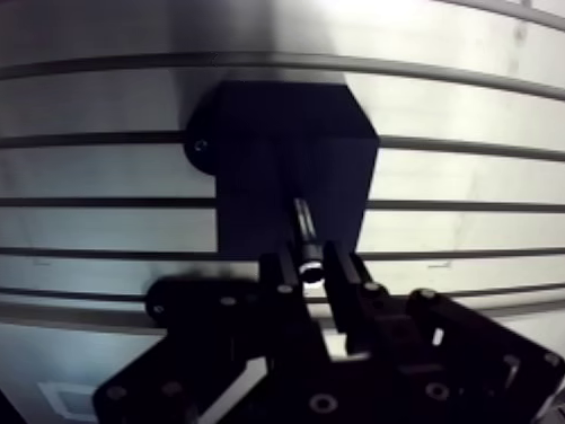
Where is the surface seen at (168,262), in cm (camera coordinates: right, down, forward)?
(-8.6, 3.8, 32.0)

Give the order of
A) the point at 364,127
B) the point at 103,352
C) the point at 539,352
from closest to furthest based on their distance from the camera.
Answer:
the point at 539,352 → the point at 364,127 → the point at 103,352

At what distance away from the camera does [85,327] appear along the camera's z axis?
347mm

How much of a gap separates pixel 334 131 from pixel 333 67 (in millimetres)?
69

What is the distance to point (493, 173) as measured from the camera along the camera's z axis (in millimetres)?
294

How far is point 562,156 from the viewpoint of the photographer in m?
0.294

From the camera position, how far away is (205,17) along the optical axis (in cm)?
21.5

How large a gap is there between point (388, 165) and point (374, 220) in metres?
0.047

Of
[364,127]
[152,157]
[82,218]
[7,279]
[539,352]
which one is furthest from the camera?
[7,279]

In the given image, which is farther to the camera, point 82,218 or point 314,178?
point 82,218

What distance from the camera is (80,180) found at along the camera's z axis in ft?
0.880

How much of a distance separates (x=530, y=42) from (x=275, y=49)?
16.9cm

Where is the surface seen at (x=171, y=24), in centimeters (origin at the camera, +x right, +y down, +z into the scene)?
(-5.8, -10.3, 21.5)

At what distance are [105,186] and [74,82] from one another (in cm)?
7.6

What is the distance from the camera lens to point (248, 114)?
20.3 cm

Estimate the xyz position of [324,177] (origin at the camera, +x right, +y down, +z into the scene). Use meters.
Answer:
(0.019, -0.016, 0.200)

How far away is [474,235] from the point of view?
1.084 feet

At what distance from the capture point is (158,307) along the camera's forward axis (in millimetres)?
336

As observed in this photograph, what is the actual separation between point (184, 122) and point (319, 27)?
0.097 m

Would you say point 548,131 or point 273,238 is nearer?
point 273,238

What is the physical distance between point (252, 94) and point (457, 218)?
7.49 inches

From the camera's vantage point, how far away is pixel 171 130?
25.7 cm

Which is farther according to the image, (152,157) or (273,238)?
(152,157)
